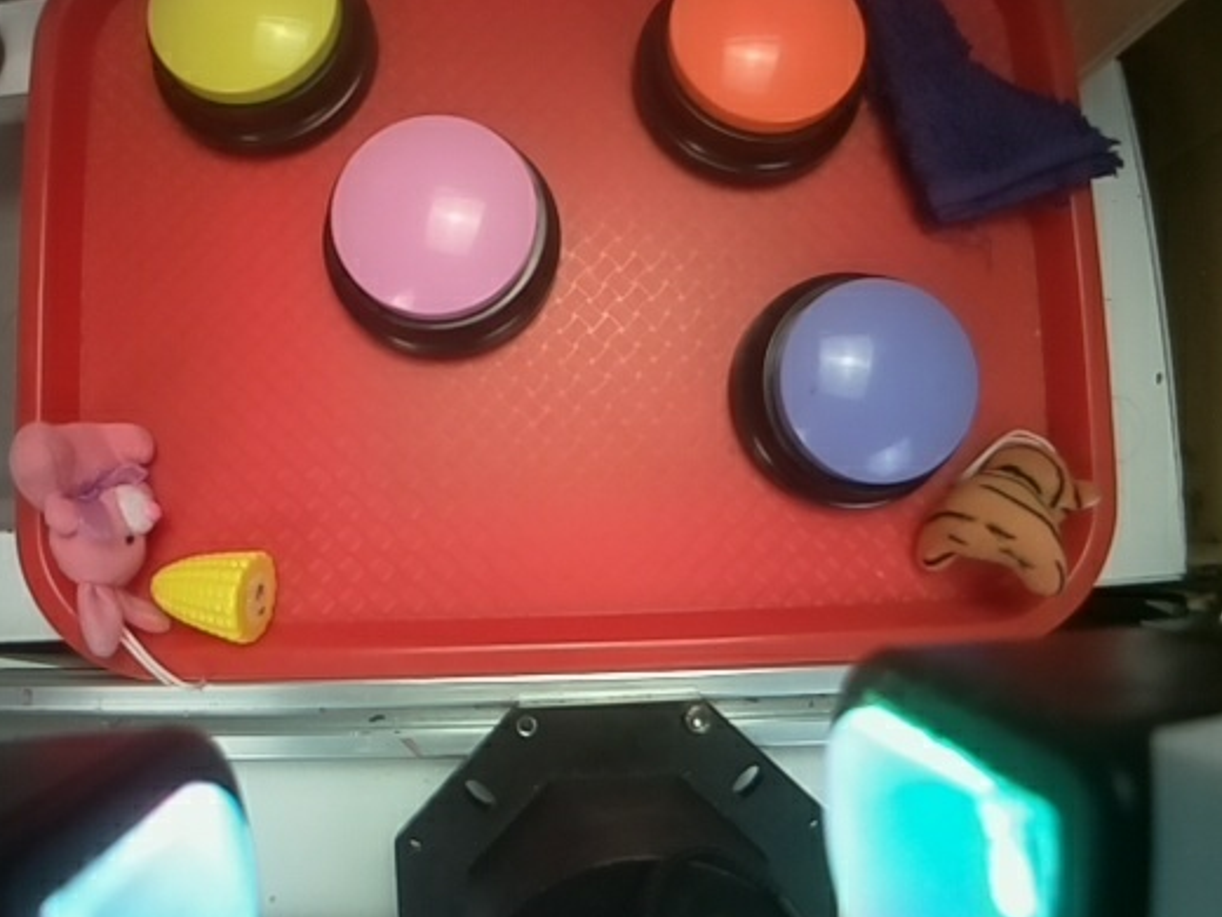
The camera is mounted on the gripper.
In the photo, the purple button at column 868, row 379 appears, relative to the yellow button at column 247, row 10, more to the right.
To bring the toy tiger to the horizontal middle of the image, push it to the left.
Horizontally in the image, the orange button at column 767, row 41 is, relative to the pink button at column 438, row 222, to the right.
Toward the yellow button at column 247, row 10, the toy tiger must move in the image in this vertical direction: up.
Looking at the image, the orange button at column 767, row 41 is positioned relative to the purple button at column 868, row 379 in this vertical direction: up.
